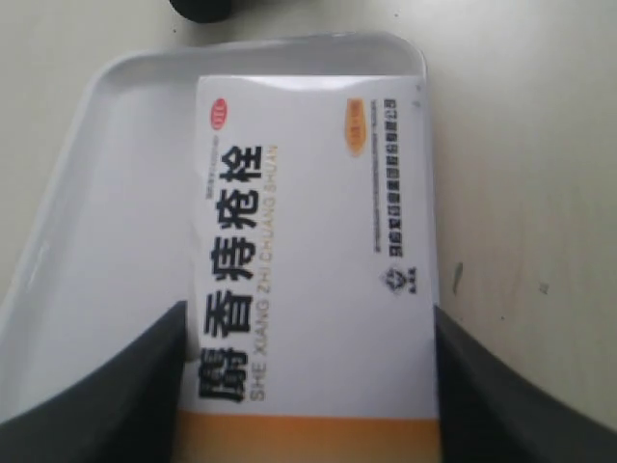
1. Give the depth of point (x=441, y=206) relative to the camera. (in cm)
21.4
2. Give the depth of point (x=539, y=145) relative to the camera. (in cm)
21.9
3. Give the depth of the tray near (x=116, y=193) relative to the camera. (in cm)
25.3
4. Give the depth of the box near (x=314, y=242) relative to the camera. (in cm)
10.1
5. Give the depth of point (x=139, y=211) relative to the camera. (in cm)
24.4
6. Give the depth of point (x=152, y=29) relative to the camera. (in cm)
31.3
